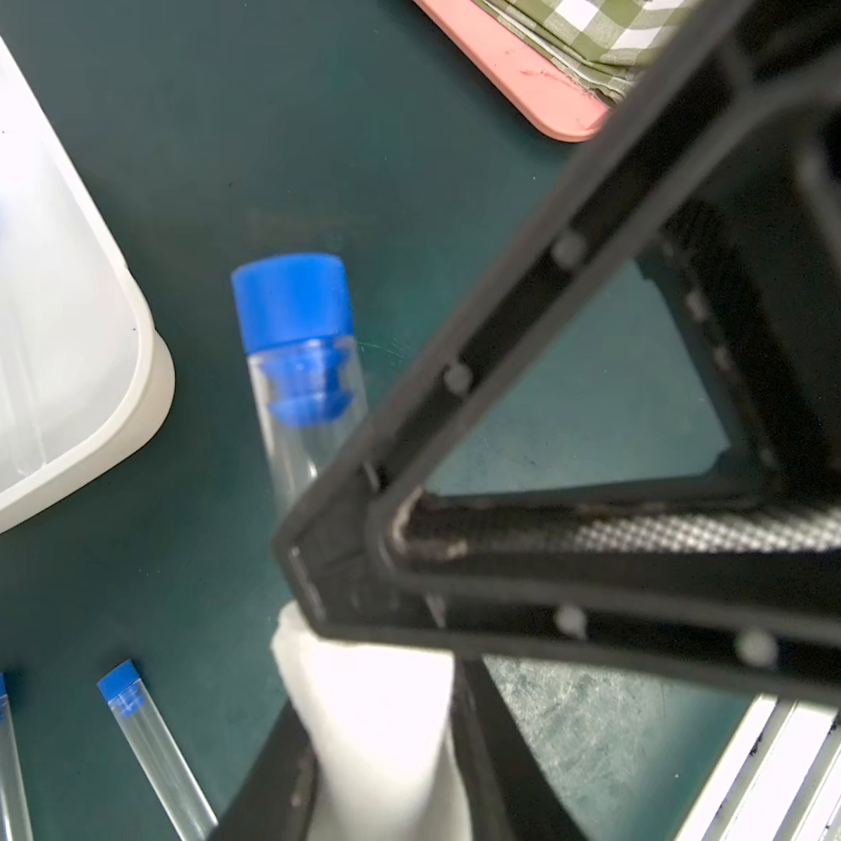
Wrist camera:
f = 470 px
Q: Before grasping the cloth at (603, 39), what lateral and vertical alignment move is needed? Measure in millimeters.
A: Right: 144 mm and up: 152 mm
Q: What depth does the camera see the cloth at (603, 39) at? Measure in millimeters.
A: 321 mm
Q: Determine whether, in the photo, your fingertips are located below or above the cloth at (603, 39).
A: Below
